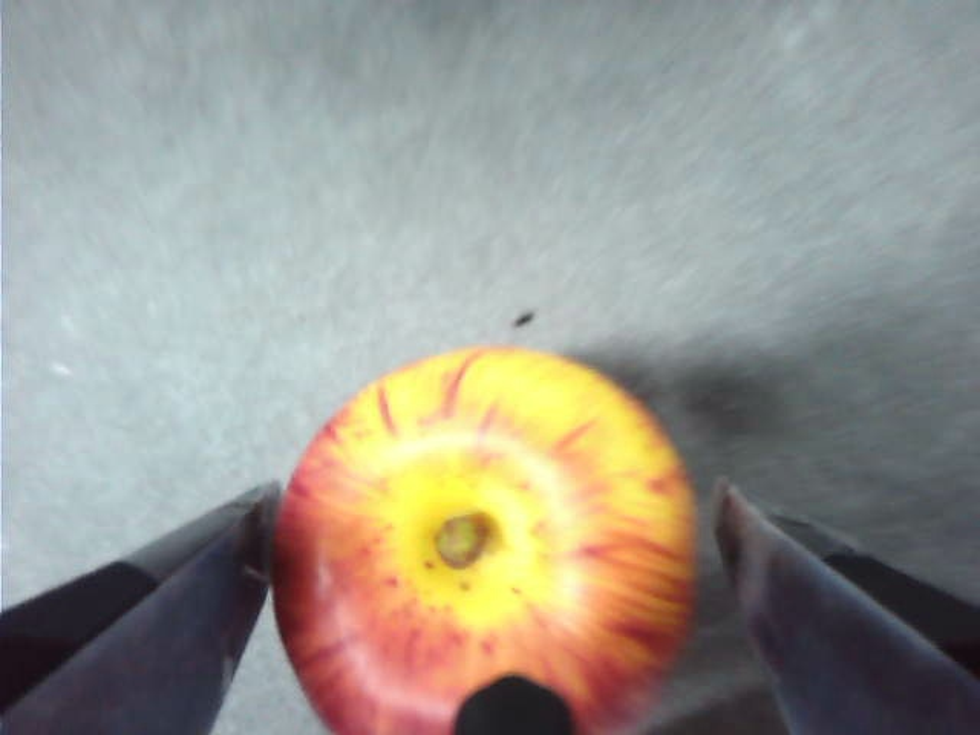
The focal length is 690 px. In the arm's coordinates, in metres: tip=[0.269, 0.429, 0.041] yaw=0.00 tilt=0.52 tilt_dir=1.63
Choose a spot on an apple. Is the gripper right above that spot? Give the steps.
Apple: pixel (481, 542)
Going straight down, the gripper lands at: (501, 498)
Error right in the picture ≈ -0.002 m
Error up in the picture ≈ -0.005 m
Picture right, in the arm's axes = (cos(yaw), sin(yaw)) = (cos(0.00), sin(0.00)) = (1.000, 0.000)
Picture up, in the arm's axes = (-sin(yaw), cos(yaw)) = (0.000, 1.000)
Move = error right × picture right + error up × picture up = -0.002 × (1.000, 0.000) + (-0.005) × (0.000, 1.000) = (-0.002, -0.005) m
Target = tip + move = (0.269, 0.429) + (-0.002, -0.005) = (0.267, 0.424) m
Distance to move = √((-0.002)² + (-0.005)²) = 0.005 m
Lined up (within 0.02 m)? 0.005 < 0.02, so yes
